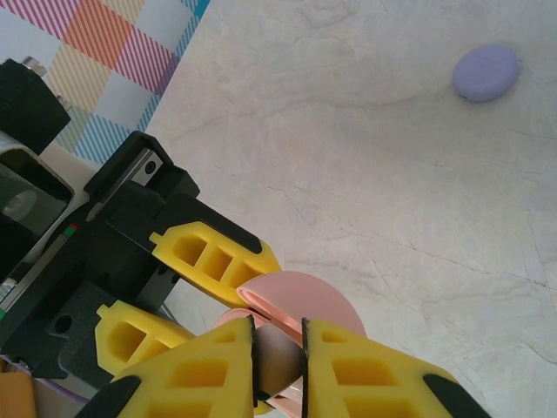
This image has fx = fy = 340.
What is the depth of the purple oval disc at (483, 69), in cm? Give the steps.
Physical span: about 4.9 cm
Edges: (467, 53), (505, 91)
Apparent span = sqrt((505 - 467)^2 + (91 - 53)^2) = 54 px
Distance = focal length * physical span / apparent span = 340 * 4.9 / 54 = 30.9 cm
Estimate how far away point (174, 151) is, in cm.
57.3
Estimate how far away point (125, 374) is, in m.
0.064
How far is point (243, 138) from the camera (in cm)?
48.0
